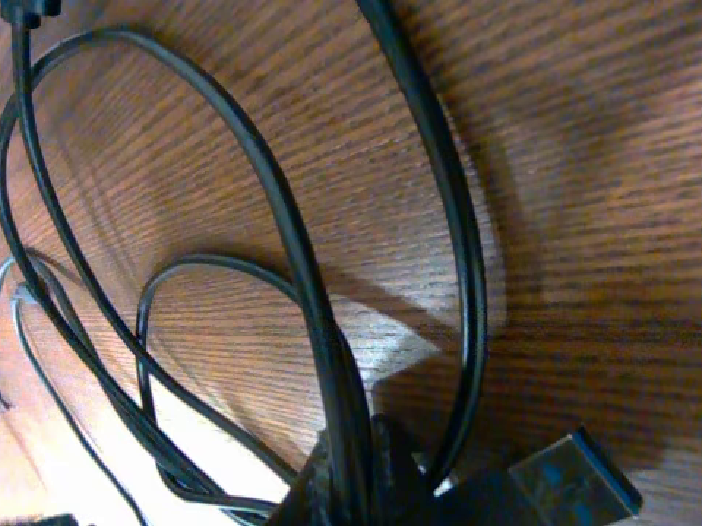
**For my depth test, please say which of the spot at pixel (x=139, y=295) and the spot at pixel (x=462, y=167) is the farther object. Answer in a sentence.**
Checking the spot at pixel (x=139, y=295) against the spot at pixel (x=462, y=167), the farther from the camera turns out to be the spot at pixel (x=139, y=295).

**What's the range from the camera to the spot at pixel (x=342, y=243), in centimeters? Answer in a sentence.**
Looking through the camera, the spot at pixel (x=342, y=243) is about 8.1 centimeters away.

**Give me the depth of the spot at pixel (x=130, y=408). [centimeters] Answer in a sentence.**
The z-distance from the camera to the spot at pixel (x=130, y=408) is 17.8 centimeters.

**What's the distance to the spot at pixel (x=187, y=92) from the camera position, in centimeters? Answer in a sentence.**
Measured from the camera, the spot at pixel (x=187, y=92) is 9.3 centimeters away.

